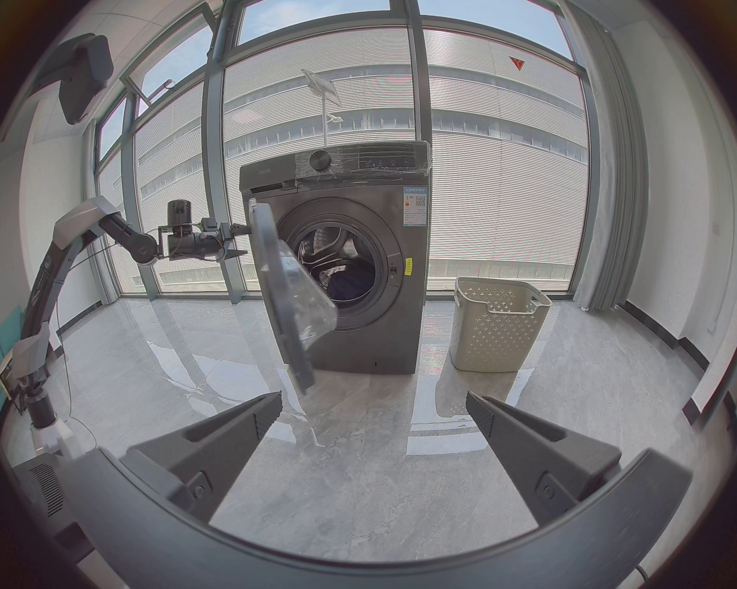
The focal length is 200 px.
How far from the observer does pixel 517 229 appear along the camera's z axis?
3.883 feet

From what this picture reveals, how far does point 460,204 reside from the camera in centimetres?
114.9

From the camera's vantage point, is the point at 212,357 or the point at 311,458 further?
the point at 212,357

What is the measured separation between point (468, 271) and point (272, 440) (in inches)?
58.68

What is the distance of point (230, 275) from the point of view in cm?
139.4

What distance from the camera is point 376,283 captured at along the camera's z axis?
630 mm

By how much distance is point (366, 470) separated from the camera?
45.8 cm

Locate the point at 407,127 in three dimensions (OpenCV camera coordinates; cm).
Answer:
(23.4, -103.1, 99.5)

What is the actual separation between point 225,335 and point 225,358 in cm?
24.3

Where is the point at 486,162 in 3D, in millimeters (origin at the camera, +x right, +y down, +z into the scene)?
(739, -830, 1001)

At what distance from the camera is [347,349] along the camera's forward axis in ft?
2.50

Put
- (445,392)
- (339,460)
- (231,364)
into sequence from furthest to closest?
(231,364)
(445,392)
(339,460)

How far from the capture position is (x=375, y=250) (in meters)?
0.59

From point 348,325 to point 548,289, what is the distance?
1795mm

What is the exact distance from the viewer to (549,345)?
0.85 meters

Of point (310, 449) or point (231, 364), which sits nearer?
point (310, 449)

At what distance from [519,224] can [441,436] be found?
4.634ft

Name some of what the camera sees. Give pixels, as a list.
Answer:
- drum (337, 256)
